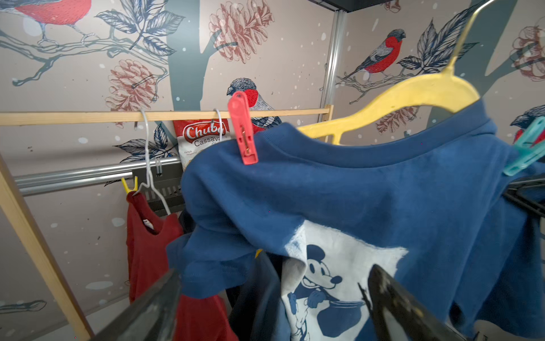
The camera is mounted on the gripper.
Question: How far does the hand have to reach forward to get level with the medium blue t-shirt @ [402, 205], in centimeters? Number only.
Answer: 8.8

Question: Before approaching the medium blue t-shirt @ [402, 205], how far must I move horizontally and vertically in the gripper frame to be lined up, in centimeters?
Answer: right: 12.8 and down: 2.8

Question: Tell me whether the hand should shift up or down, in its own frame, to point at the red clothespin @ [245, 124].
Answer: up

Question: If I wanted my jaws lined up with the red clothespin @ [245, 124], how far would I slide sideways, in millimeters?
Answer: left: 20

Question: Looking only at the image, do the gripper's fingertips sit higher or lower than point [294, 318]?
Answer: higher

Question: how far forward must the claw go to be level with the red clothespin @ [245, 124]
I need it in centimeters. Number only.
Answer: 8.3

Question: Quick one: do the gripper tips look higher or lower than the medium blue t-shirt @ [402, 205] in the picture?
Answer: lower

